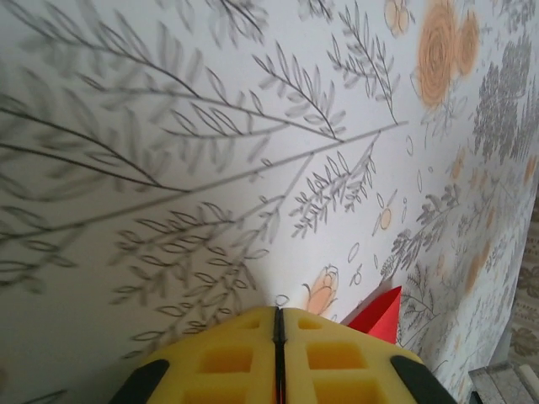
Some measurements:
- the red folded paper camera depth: 139 millimeters
